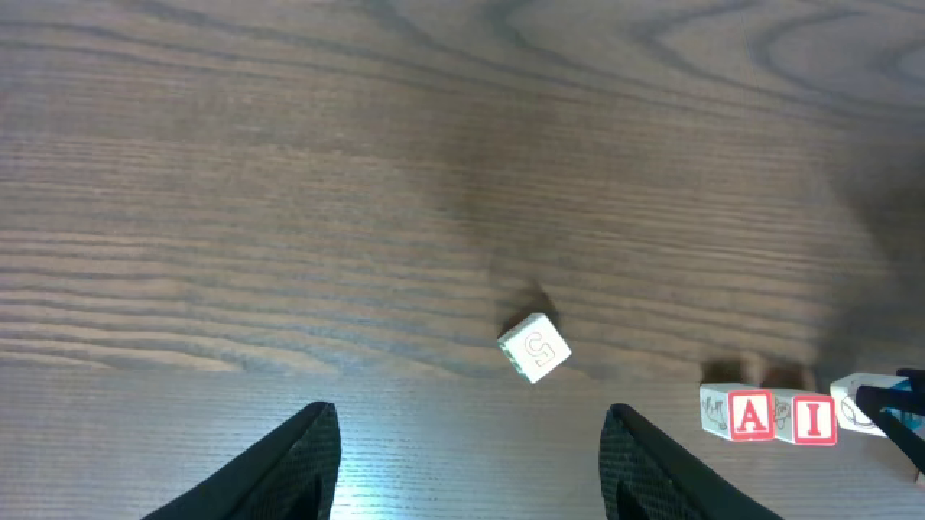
In a swap of the block at 535,347 and the plain pale cube at 856,421, is the block at 535,347's trip across the image toward the left or right? Answer: Right
Counting sideways only, which of the plain pale cube at 856,421 or the block at 535,347 sits farther from the left side of the frame? Answer: The plain pale cube
